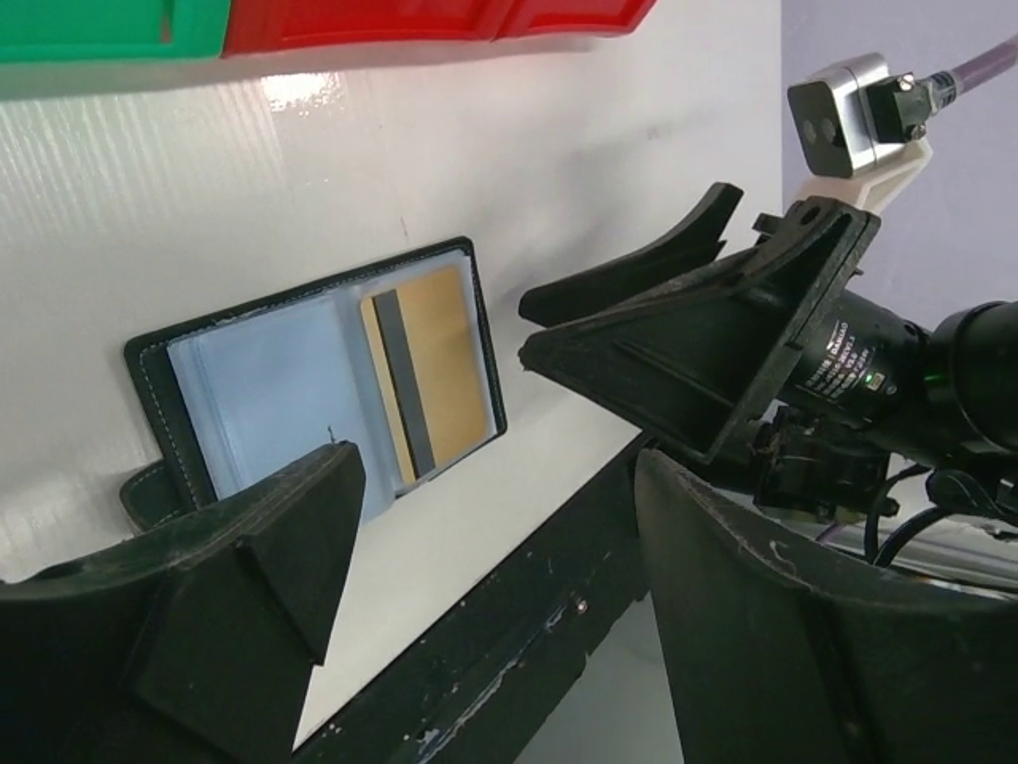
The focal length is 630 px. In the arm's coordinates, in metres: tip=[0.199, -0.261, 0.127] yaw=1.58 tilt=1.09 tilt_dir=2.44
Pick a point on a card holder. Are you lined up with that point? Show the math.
Card holder: pixel (373, 357)
Where the gripper would land if lowered straight down: (250, 399)
Error right in the picture ~ 0.052 m
Error up in the picture ~ 0.011 m
Picture right, in the arm's axes = (cos(yaw), sin(yaw)) = (cos(1.58), sin(1.58)) = (-0.009, 1.000)
Picture up, in the arm's axes = (-sin(yaw), cos(yaw)) = (-1.000, -0.009)
Move = error right * picture right + error up * picture up = 0.052 * (-0.009, 1.000) + 0.011 * (-1.000, -0.009) = (-0.011, 0.052) m
New position = tip + move = (0.199, -0.261) + (-0.011, 0.052) = (0.188, -0.209) m
Distance to move = sqrt((-0.011)**2 + 0.052**2) = 0.053 m
Lined up (within 0.02 m)? 0.053 >= 0.02, so no
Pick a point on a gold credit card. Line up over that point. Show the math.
Gold credit card: pixel (419, 325)
Where the gripper would land if lowered straight down: (250, 399)
Error right in the picture ~ 0.077 m
Error up in the picture ~ 0.022 m
Picture right, in the arm's axes = (cos(yaw), sin(yaw)) = (cos(1.58), sin(1.58)) = (-0.009, 1.000)
Picture up, in the arm's axes = (-sin(yaw), cos(yaw)) = (-1.000, -0.009)
Move = error right * picture right + error up * picture up = 0.077 * (-0.009, 1.000) + 0.022 * (-1.000, -0.009) = (-0.023, 0.077) m
New position = tip + move = (0.199, -0.261) + (-0.023, 0.077) = (0.176, -0.184) m
Distance to move = sqrt((-0.023)**2 + 0.077**2) = 0.080 m
Lined up before moving (within 0.02 m)? 0.080 >= 0.02, so no
